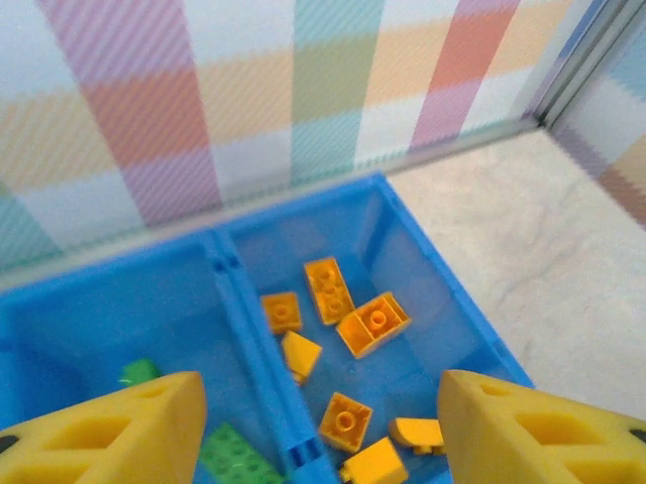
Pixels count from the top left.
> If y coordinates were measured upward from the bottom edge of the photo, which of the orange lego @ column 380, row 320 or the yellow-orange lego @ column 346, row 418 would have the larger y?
the orange lego
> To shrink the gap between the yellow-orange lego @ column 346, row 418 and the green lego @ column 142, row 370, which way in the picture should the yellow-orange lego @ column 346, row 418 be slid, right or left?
left
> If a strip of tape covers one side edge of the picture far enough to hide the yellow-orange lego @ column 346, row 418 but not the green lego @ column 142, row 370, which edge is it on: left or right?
right
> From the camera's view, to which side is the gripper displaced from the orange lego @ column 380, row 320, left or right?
left
